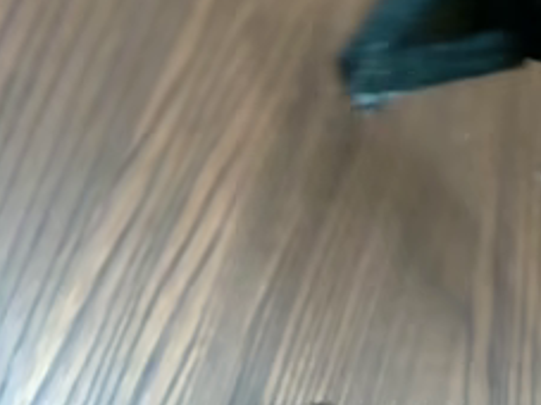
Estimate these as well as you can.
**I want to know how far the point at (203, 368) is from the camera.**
30.1cm

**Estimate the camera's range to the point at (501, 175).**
38.2cm

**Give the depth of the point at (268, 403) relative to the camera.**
30.3cm

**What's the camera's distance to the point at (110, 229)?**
31.3cm

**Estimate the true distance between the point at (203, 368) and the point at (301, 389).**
4.0cm

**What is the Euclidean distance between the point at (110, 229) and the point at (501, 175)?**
19.2cm

